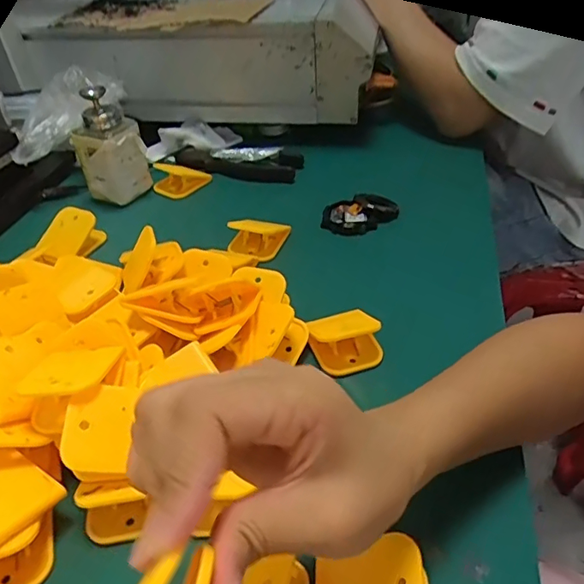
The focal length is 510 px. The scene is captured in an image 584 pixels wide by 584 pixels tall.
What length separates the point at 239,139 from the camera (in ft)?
2.16

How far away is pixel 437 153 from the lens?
626 mm

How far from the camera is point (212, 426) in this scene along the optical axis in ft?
0.51

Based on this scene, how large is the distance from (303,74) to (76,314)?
366mm

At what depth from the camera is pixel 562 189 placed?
2.458 feet

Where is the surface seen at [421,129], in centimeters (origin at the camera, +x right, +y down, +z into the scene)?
(15.8, -19.8, 62.5)

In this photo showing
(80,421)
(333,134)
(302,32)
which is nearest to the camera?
(80,421)

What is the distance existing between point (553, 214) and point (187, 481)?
0.81 m

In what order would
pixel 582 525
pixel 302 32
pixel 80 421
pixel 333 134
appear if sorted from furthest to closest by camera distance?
pixel 582 525 > pixel 333 134 > pixel 302 32 > pixel 80 421

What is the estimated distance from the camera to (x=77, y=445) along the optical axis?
0.880 feet

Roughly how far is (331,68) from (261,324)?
1.101 ft

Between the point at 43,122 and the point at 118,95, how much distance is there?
3.38 inches

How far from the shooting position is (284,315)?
1.175ft

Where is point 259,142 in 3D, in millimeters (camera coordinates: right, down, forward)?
(-43, -198, 680)

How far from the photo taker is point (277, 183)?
0.58 m

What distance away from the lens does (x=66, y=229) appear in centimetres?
48.9

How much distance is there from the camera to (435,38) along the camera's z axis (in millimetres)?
550

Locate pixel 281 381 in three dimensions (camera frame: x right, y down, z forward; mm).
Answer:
(-3, 29, 168)

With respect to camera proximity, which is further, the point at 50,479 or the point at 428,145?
the point at 428,145

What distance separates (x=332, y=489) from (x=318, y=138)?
53.4cm

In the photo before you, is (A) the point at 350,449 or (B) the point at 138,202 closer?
(A) the point at 350,449

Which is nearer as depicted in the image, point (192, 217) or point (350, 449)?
point (350, 449)

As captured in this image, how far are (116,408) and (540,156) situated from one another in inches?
25.81
